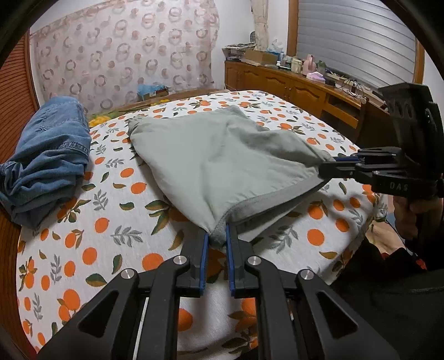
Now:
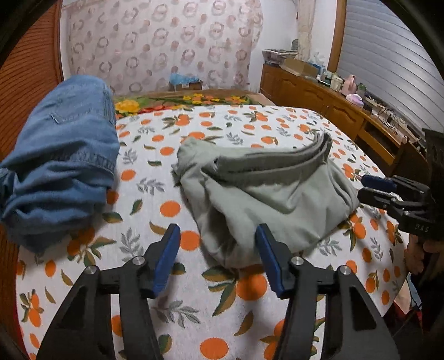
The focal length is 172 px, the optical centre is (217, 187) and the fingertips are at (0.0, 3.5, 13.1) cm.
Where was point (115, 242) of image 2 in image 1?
[90, 200]
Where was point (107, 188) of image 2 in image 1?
[84, 165]
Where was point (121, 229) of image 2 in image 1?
[94, 192]
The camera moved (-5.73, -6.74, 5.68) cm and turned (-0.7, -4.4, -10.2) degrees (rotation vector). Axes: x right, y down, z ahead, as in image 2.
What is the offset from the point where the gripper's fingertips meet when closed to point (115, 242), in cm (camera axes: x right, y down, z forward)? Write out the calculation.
In image 1: (90, 200)
Lens distortion: too large to triangulate
Depth ~ 14.0 cm
Right of the camera ~ -9.9 cm
Down from the camera ~ 5.4 cm
From the fingertips = (right, down, depth) - fingertips = (-9.9, 5.4, 14.0) - (0.0, 3.5, 13.1) = (-9.9, 1.9, 0.9) cm
Would the fingertips close on that exact spot? no
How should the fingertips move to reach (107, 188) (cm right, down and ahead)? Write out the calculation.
In image 1: (84, 165)
Lens distortion: too large to triangulate
Depth ~ 15.1 cm
Right of the camera ~ -11.4 cm
Down from the camera ~ 0.1 cm
From the fingertips = (right, down, depth) - fingertips = (-11.4, 0.1, 15.1) - (0.0, 3.5, 13.1) = (-11.4, -3.4, 2.0) cm
Would the fingertips close on that exact spot? no
